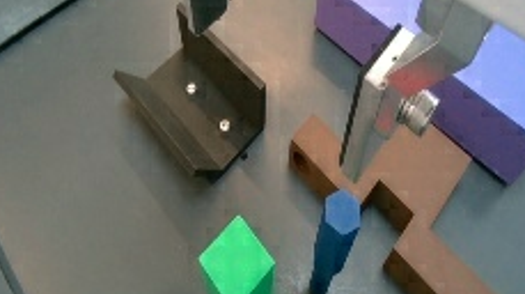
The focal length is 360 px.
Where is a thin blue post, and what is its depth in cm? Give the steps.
Position in the image: (340, 226)
Edge pixels: (317, 241), (348, 249)
Size in pixels = sqrt((348 - 317)**2 + (249 - 241)**2) = 32 px
Actual size ~ 1.9 cm
Distance from the camera = focal length * actual size / size in pixels = 360 * 1.9 / 32 = 21.4 cm
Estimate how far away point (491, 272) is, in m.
0.291
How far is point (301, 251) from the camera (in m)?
0.300
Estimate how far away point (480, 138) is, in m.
0.320
